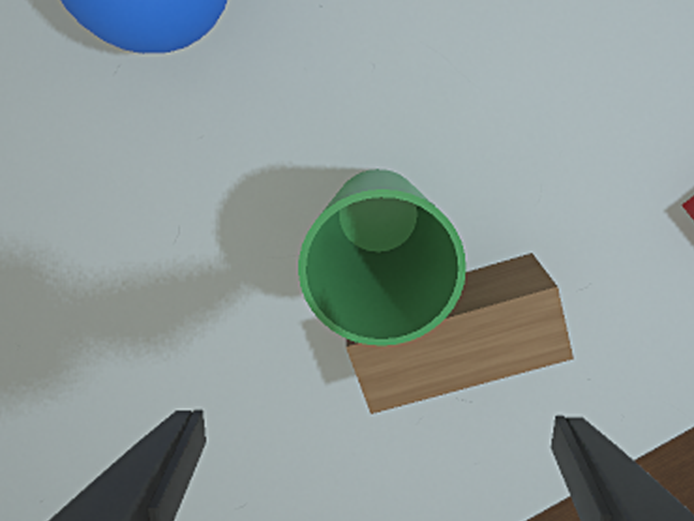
Prompt: How long would a straight line from the block seen at column 473, row 340 to point column 394, row 214 be? Give it in inches. Answer in a sentence.
Response: The segment joining the block seen at column 473, row 340 and point column 394, row 214 has a length of 3.0 inches.

Prompt: What's the z-distance of the cup seen at column 381, row 261 from the camera? Give it in inches. Answer in a sentence.
Response: From the viewpoint of this photo, the cup seen at column 381, row 261 is 12.2 inches away.

Prompt: Determine whether the block seen at column 473, row 340 or point column 250, row 321 is closer to the camera. Answer in a sentence.
Response: Depth-wise, of the block seen at column 473, row 340 and point column 250, row 321, the nearer is the block seen at column 473, row 340.

Prompt: Estimate how far point column 194, row 259 lies from point column 201, row 482 in the physical scene. Give it in inches. Answer in a sentence.
Response: Going straight from point column 201, row 482 to point column 194, row 259 covers 5.8 inches.

Prompt: What is the true 3D distance from the cup seen at column 381, row 261 to point column 6, row 83? Give it in inches. Answer in a sentence.
Response: The direct distance between the cup seen at column 381, row 261 and point column 6, row 83 works out to 7.8 inches.

